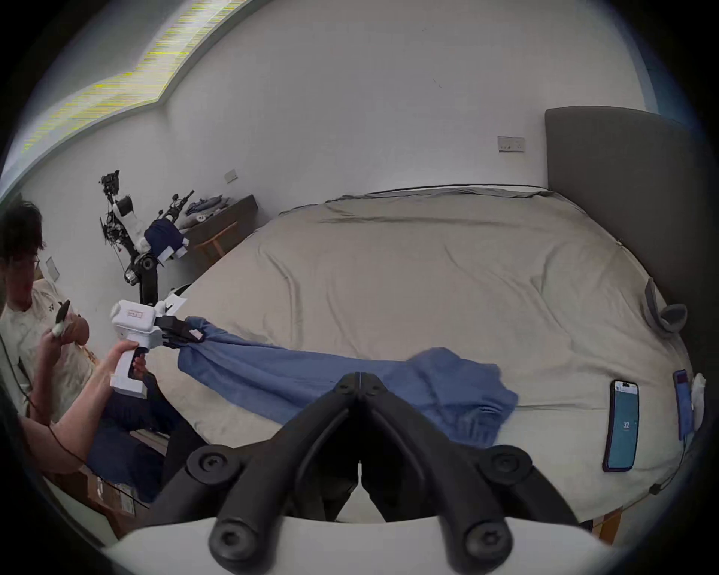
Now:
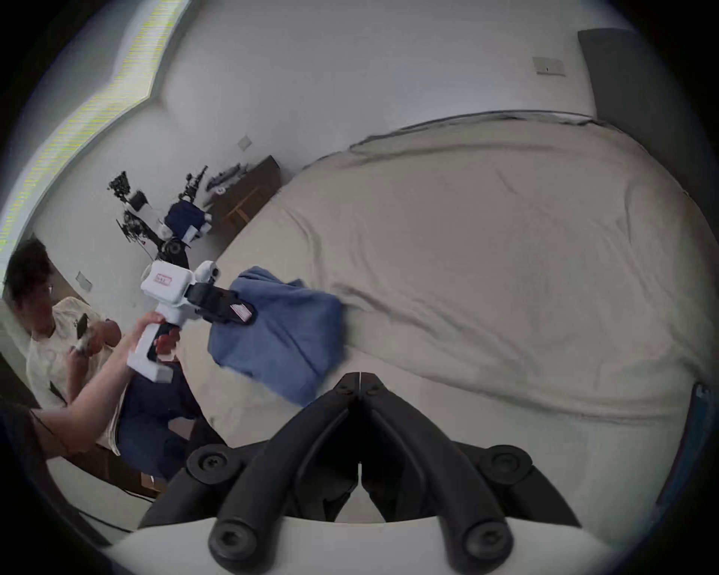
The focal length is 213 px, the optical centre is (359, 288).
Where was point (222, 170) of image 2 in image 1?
[204, 197]
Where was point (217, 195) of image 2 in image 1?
[197, 221]
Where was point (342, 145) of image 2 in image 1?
[318, 198]
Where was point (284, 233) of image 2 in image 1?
[263, 273]
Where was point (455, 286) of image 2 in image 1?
[403, 326]
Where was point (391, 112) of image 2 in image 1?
[367, 177]
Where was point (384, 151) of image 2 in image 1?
[356, 213]
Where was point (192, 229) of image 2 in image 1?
[169, 250]
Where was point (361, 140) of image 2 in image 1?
[337, 197]
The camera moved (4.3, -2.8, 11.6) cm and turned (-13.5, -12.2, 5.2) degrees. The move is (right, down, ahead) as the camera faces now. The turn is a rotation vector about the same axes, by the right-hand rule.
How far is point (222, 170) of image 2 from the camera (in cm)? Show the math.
In image 1: (204, 197)
Lens distortion: too large to triangulate
Depth by eye ~ 177.7 cm
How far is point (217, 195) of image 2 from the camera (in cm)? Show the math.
In image 1: (197, 221)
Lens distortion: too large to triangulate
Depth by eye ~ 133.2 cm
